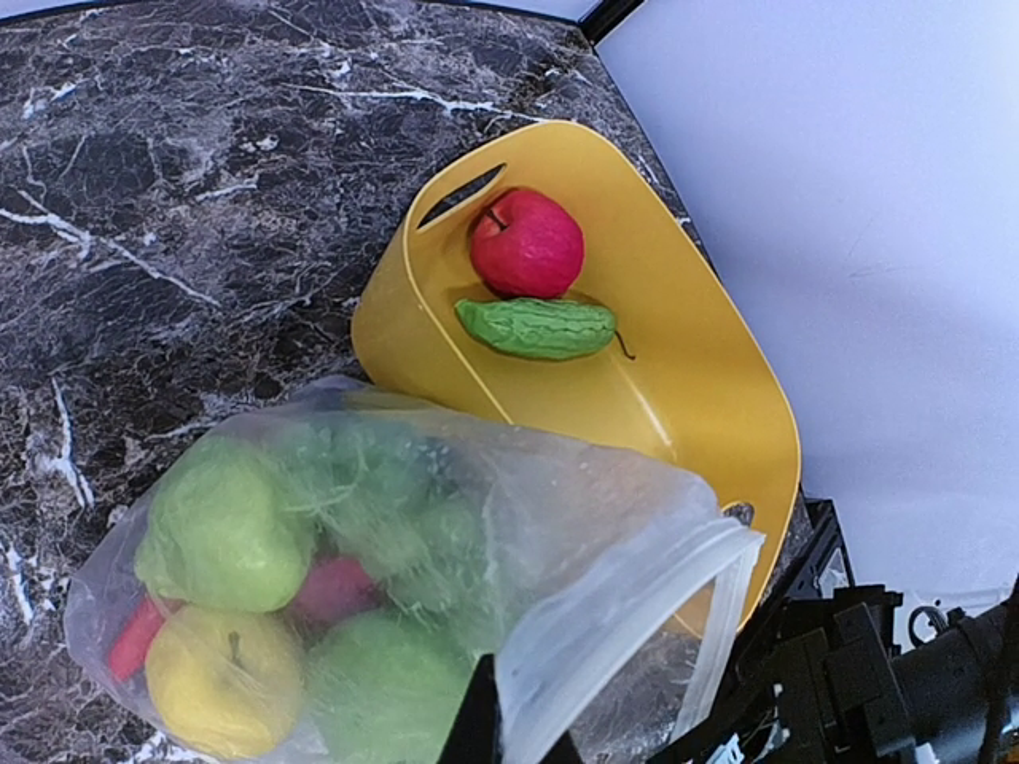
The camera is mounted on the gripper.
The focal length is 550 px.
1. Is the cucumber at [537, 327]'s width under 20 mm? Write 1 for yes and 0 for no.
0
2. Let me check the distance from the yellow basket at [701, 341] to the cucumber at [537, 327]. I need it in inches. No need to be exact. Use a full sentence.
distance from the yellow basket at [701, 341] to the cucumber at [537, 327] is roughly 5 in
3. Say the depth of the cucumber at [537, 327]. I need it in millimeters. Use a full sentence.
The cucumber at [537, 327] lies at roughly 359 mm from the camera.
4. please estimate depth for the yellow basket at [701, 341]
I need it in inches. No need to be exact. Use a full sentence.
From the viewpoint of this photo, the yellow basket at [701, 341] is 15 in away.
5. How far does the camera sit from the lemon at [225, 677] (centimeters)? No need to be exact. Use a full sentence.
Looking through the camera, the lemon at [225, 677] is about 18 cm away.
